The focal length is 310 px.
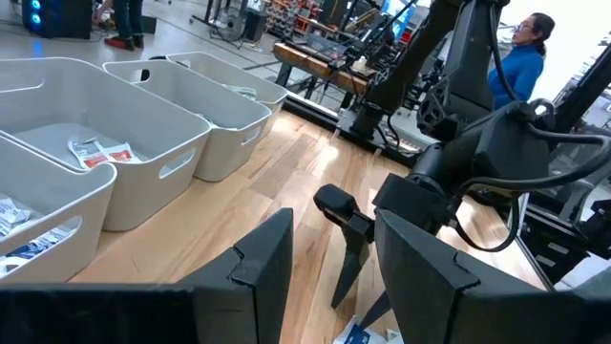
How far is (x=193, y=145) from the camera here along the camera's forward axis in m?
0.313

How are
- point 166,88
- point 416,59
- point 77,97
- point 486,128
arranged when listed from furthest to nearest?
point 416,59, point 166,88, point 77,97, point 486,128

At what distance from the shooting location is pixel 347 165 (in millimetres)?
614

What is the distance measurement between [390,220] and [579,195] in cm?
118.2

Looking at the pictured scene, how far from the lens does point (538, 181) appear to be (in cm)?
22.0

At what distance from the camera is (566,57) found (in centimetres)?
276.7

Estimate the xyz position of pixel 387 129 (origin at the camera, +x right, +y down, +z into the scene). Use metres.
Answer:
(0.205, -0.117, 0.801)

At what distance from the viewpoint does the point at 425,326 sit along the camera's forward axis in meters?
0.071

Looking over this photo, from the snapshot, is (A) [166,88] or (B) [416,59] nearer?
(A) [166,88]

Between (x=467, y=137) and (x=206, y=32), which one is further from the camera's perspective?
(x=206, y=32)

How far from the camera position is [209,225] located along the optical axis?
33.0 centimetres

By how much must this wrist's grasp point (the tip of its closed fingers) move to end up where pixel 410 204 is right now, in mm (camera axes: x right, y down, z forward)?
(77, 6, 152)

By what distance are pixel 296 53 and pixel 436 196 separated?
110.7 centimetres

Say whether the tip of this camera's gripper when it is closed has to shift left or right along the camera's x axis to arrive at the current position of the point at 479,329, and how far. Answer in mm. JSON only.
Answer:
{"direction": "right", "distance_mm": 19}

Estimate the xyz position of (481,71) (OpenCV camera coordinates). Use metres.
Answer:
(0.204, -0.122, 0.361)

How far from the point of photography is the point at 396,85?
64.8cm

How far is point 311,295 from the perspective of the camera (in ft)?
0.981

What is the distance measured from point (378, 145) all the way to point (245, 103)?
0.373 m

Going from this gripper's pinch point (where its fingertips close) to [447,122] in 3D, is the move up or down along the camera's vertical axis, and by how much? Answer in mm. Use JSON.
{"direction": "up", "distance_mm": 72}

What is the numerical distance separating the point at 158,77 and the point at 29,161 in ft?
0.885

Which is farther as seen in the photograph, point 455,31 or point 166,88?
point 166,88

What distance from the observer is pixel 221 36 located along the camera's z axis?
158.50 inches

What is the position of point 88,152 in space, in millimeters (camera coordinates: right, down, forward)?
(-249, -25, 346)

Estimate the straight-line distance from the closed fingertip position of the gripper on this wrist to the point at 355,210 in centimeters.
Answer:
21.9

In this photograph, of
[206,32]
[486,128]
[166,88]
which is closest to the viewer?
[486,128]

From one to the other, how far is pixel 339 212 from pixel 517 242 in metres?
0.491

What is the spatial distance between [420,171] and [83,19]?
3.587 m
